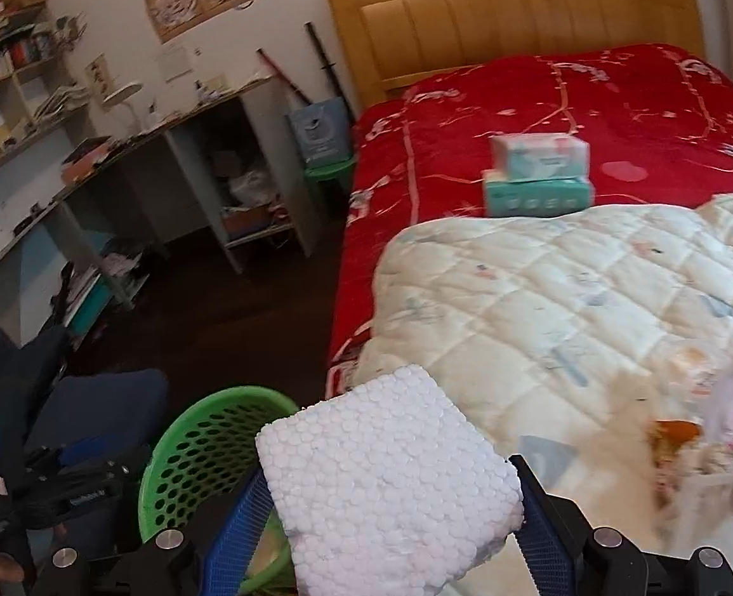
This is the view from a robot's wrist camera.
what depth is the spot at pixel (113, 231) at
Close to 201.1 cm.
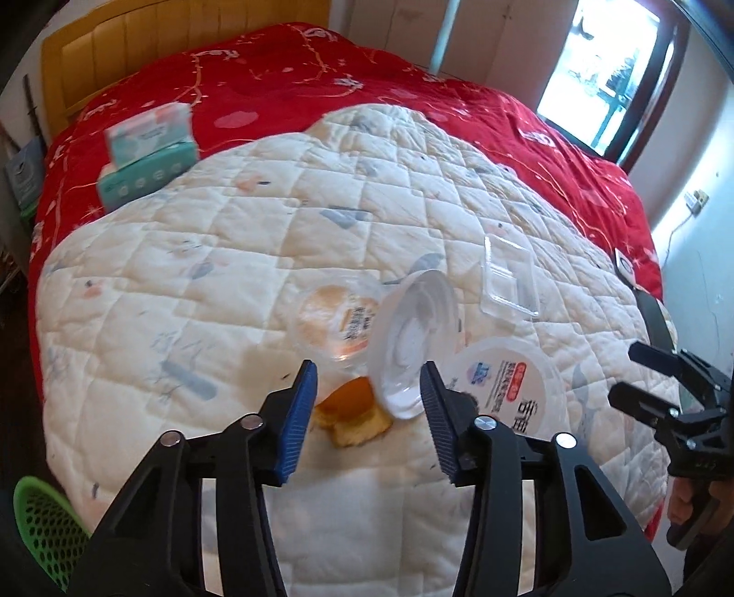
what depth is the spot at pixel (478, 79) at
Close to 125.5 cm.
